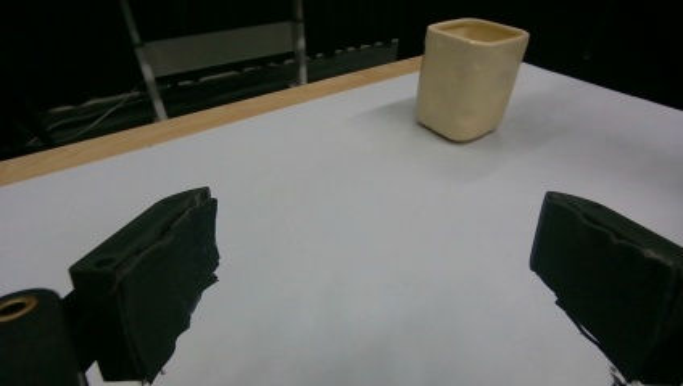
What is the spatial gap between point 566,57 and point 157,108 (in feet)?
5.22

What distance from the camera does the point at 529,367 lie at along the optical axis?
20.1cm

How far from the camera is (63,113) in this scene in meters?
1.79

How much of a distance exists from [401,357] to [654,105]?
53.3 cm

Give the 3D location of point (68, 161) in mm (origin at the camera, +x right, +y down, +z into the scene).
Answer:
(-308, -36, 391)

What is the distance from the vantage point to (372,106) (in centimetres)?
46.7

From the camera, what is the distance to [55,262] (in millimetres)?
255

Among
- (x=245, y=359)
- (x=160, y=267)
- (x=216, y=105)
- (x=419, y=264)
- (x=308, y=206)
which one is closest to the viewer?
(x=160, y=267)

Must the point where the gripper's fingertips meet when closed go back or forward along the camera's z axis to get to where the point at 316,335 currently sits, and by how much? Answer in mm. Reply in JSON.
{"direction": "forward", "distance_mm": 101}

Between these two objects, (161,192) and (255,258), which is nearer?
(255,258)

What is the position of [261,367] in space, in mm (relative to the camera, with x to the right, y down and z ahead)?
(-46, 100, 199)

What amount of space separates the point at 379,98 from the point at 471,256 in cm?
29.0

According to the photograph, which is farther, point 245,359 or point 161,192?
point 161,192

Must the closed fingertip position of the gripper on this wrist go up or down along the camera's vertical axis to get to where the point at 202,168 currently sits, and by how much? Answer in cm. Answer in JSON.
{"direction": "up", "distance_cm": 3.3}

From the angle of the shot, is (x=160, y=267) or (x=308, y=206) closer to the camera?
(x=160, y=267)

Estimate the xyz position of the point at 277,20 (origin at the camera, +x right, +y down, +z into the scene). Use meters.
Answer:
(-0.346, -0.943, 1.891)

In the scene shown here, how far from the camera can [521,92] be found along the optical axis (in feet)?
1.69

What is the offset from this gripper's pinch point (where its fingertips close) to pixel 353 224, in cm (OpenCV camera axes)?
(0.0, 1.8, 17.8)

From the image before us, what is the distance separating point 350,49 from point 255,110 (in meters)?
2.22

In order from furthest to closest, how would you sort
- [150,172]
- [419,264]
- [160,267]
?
[150,172] > [419,264] > [160,267]

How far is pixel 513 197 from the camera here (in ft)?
1.06

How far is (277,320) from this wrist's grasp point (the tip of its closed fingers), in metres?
0.14

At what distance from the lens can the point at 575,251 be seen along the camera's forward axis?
0.239ft

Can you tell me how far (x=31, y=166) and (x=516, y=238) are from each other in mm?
499

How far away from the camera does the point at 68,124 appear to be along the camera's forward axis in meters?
1.69

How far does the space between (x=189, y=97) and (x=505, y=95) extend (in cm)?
192.0

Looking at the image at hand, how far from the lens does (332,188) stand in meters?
0.33
